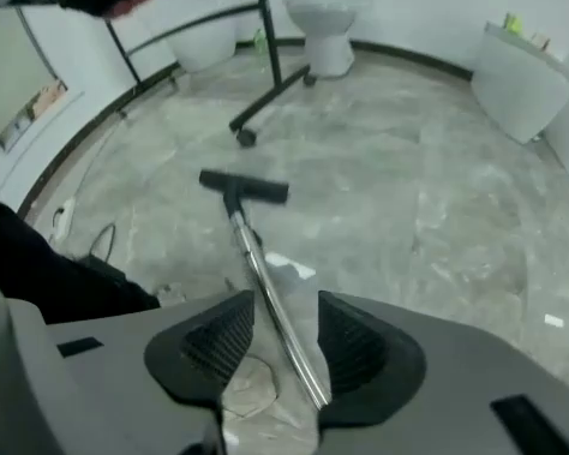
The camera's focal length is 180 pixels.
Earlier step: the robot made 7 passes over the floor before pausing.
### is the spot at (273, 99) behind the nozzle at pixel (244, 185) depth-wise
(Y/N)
Y

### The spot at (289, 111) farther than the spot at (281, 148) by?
0.105 m

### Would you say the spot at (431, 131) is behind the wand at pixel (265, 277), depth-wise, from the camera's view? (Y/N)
Y

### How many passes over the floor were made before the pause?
7 passes

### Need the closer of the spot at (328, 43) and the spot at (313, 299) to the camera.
the spot at (313, 299)

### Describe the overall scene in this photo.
A gripper with two dark jaws is over a vacuum cleaner tube with a wide black floor head, on a grey tiled floor. Behind it are a black frame on caster wheels and white bathroom-style fixtures along a white wall. A dark shape and some cables are at the left side.

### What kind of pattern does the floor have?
Grey, marble-like mottling

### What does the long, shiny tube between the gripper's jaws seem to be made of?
It seems to be made of polished metal.

